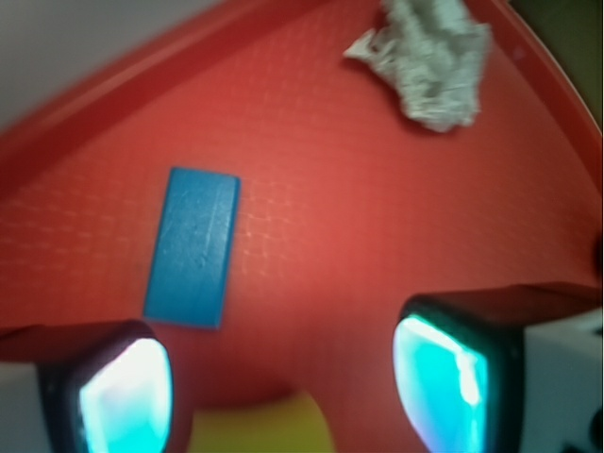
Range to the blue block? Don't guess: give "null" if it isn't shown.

126 mm

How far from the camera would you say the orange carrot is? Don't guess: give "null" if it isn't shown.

null

